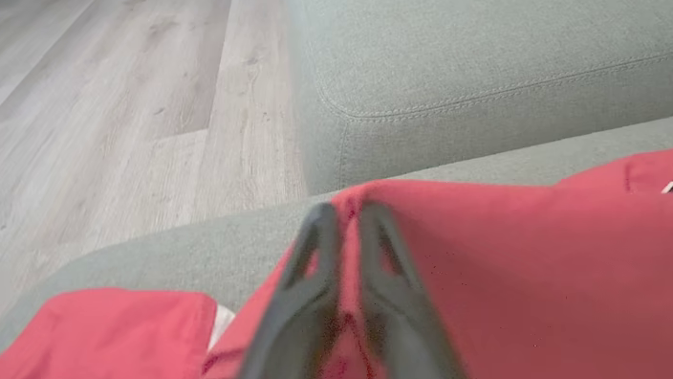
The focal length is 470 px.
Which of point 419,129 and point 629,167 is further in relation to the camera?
point 419,129

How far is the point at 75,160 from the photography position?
1.14 meters

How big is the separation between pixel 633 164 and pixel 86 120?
4.485ft

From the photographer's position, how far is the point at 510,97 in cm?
43.6

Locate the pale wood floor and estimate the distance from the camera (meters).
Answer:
(22, 98), 1.500 meters

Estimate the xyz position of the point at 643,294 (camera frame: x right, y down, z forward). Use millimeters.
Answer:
(77, 26, 114)

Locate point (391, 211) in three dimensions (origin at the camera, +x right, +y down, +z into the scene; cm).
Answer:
(1.3, 0.5, 10.7)

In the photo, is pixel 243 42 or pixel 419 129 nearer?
pixel 419 129

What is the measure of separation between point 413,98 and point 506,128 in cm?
9.3

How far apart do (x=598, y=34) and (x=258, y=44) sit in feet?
3.89

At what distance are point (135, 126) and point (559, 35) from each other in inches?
41.81

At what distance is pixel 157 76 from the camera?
142.6 cm

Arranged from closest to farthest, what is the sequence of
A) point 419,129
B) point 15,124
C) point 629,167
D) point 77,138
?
point 629,167 < point 419,129 < point 77,138 < point 15,124

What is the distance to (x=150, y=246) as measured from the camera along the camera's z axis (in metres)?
0.32

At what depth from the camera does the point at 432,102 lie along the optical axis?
0.44 meters

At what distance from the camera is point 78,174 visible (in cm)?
109.1

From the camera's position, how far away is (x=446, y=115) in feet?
1.44

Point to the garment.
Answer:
(642, 310)

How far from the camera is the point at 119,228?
0.91 metres
